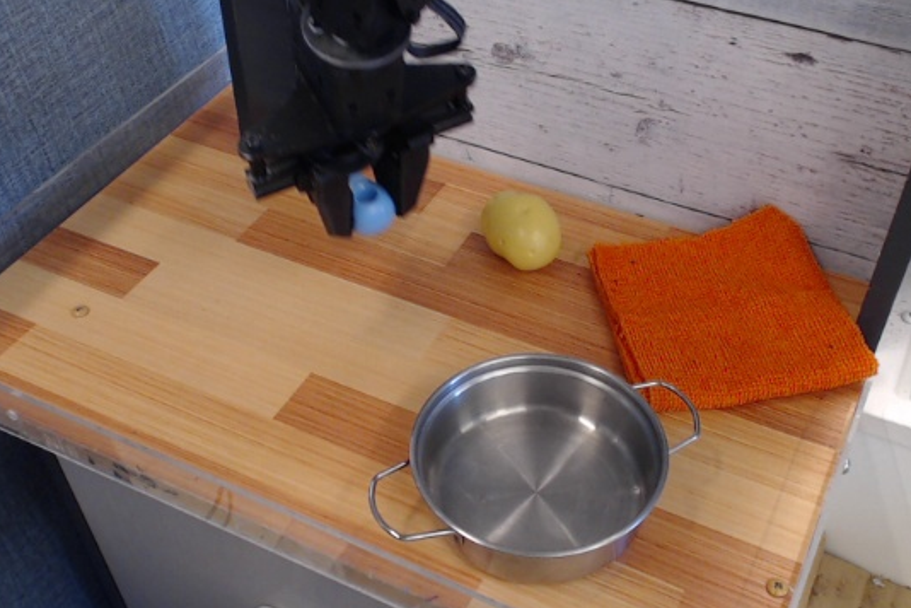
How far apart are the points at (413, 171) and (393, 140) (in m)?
0.016
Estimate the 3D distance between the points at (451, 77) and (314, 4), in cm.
7.9
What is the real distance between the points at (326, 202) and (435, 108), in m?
0.062
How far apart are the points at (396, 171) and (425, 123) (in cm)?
2.9
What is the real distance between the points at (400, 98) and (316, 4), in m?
0.054
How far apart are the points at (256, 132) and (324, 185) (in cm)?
3.4
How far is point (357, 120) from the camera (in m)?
0.402
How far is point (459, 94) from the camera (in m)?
0.436
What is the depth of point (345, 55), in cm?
36.7
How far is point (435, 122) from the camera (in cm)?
43.9
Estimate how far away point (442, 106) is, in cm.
44.2
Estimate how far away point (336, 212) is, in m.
0.440
